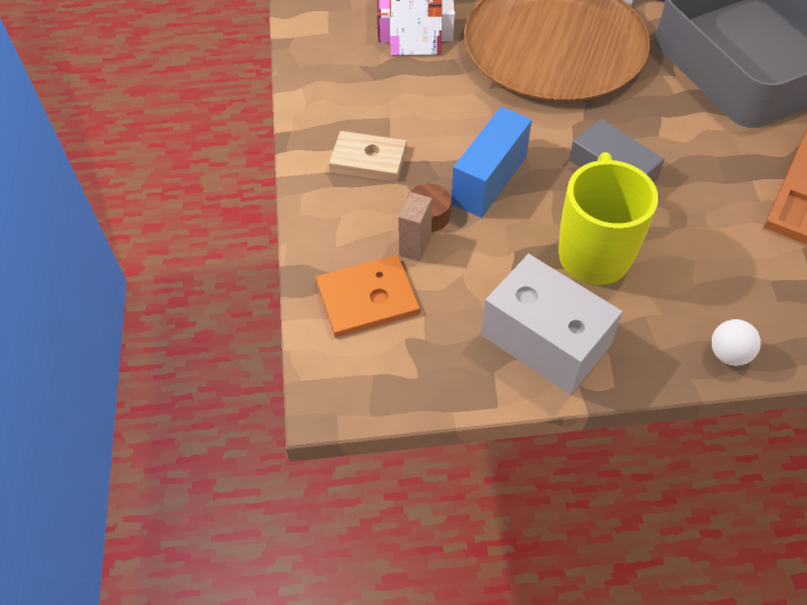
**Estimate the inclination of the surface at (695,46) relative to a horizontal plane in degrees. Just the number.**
90

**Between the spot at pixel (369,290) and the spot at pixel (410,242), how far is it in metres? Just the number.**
0.060

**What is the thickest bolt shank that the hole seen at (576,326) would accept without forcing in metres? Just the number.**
0.014

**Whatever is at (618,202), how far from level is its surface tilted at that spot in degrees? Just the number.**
88

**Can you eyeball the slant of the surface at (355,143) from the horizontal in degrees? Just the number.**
0

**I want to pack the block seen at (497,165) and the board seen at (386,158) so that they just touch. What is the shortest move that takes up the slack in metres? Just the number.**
0.062

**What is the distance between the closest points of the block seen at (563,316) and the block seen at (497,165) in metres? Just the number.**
0.093

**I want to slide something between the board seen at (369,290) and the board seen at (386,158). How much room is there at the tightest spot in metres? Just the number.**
0.099

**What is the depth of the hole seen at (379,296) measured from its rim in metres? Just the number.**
0.006

